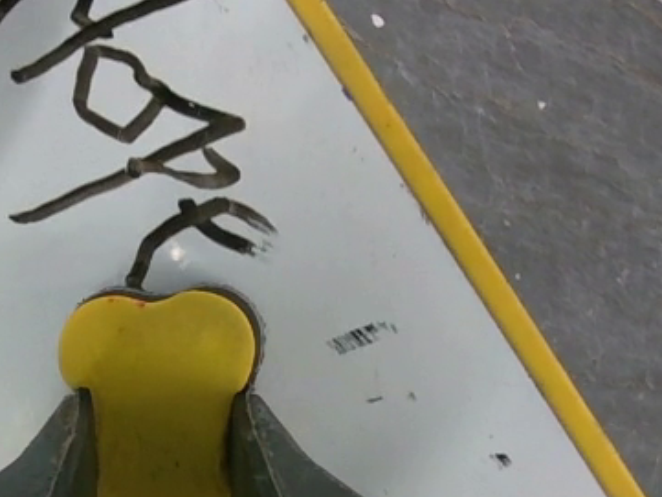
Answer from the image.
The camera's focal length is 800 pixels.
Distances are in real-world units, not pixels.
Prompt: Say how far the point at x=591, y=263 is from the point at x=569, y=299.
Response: about 26 mm

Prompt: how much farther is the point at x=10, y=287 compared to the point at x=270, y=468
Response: about 62 mm

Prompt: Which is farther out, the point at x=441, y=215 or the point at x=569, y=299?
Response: the point at x=569, y=299

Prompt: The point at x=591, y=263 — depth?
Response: about 416 mm

